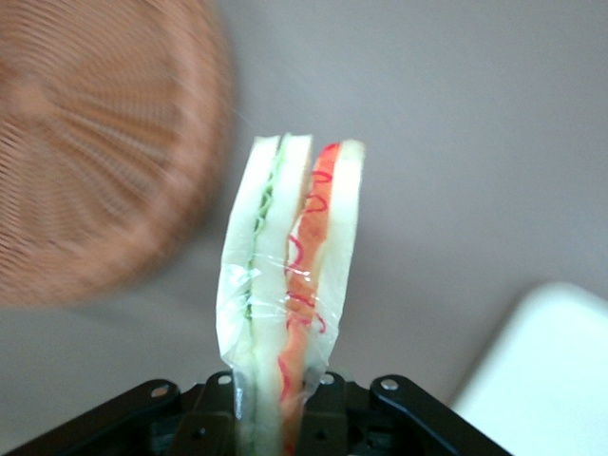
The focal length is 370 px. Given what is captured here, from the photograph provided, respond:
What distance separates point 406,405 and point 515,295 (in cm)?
25.0

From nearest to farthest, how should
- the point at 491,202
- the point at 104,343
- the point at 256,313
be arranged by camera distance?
the point at 256,313 < the point at 491,202 < the point at 104,343

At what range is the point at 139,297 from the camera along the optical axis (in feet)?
1.029

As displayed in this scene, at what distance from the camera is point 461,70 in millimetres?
274

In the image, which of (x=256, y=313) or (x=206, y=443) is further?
(x=256, y=313)

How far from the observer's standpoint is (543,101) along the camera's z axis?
27.7cm

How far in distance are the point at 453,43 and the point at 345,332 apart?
9.52 inches

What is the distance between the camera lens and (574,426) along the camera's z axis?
322 mm

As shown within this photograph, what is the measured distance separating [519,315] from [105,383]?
0.364 meters

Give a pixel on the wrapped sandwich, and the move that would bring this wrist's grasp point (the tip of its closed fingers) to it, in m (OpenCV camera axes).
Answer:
[290, 285], offset (0.007, -0.034, -0.037)

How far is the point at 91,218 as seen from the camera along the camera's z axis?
28.9 cm

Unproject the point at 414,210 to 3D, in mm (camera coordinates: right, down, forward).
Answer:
(86, -18, 294)

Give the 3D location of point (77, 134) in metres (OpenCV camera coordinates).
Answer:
(-0.174, -0.075, 0.277)

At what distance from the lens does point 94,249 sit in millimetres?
277

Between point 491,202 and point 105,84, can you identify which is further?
point 491,202

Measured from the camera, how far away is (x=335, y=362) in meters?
0.320

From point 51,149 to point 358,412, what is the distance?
296 mm

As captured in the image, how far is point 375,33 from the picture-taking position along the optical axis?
271 millimetres
